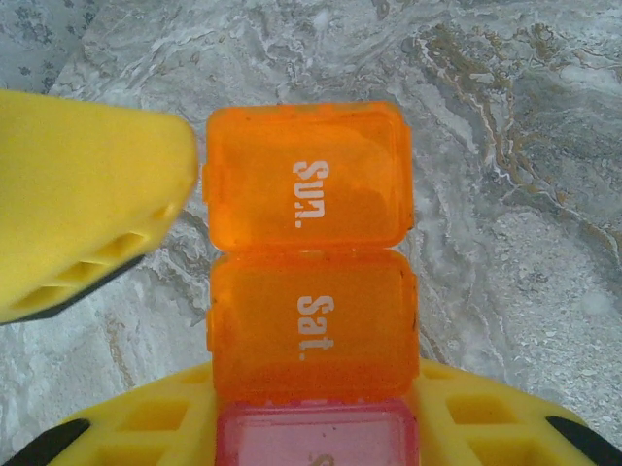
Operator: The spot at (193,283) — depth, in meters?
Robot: 0.300 m
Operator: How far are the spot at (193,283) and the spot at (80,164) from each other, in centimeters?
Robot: 23.1 cm
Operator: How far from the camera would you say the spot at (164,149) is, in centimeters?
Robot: 8.2 cm
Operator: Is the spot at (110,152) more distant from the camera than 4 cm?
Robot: yep
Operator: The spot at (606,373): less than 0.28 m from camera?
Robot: yep
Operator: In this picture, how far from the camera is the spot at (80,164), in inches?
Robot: 3.2 in
